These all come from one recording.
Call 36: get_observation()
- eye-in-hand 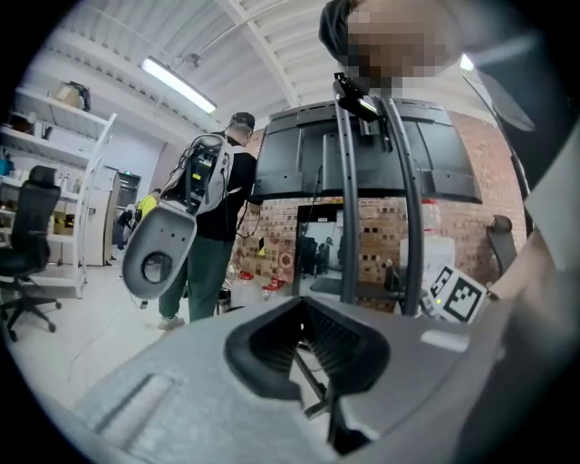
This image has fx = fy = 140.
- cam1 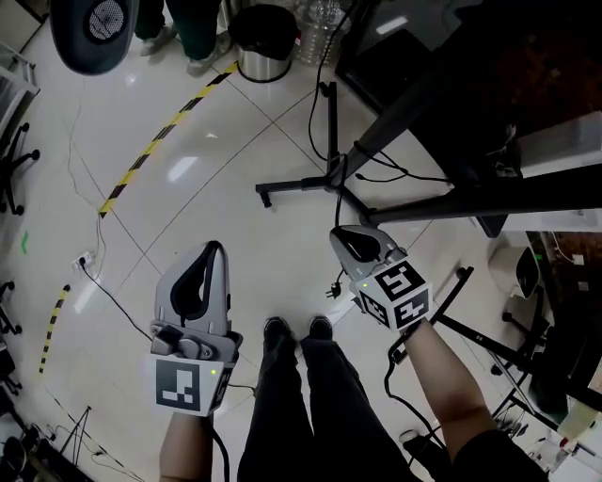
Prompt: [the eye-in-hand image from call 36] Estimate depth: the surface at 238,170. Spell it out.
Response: Six hundred sixty millimetres

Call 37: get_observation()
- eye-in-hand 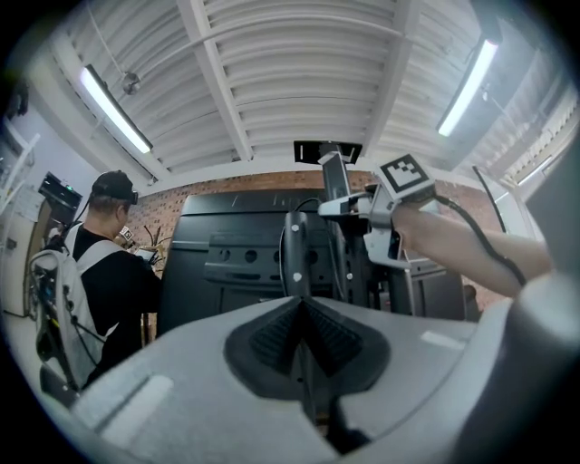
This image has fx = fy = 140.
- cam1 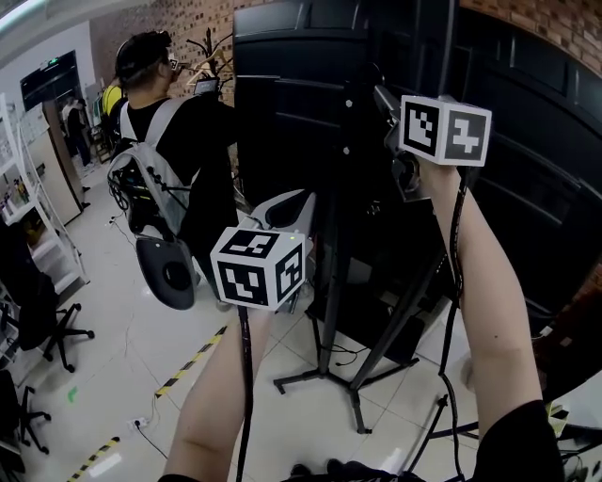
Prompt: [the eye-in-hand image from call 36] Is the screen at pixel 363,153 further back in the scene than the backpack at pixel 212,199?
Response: No

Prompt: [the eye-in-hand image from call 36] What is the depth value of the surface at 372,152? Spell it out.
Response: Four hundred thirty-four millimetres

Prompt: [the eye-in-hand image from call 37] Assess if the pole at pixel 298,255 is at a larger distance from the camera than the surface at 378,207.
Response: Yes

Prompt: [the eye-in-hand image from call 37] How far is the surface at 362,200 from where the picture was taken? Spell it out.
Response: One hundred eighty-nine millimetres

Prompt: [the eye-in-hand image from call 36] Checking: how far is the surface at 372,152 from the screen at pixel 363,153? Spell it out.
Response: Thirty-one millimetres

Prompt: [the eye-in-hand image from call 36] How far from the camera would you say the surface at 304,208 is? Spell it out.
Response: Eight hundred fifty-seven millimetres

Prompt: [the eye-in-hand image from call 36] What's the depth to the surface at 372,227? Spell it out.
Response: One thousand twenty-one millimetres

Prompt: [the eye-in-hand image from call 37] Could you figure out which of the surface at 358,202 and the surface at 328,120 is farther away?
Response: The surface at 328,120

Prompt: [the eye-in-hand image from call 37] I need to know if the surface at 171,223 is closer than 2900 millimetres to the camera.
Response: Yes

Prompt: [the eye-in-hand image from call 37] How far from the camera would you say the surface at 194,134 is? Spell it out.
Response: One thousand two hundred three millimetres

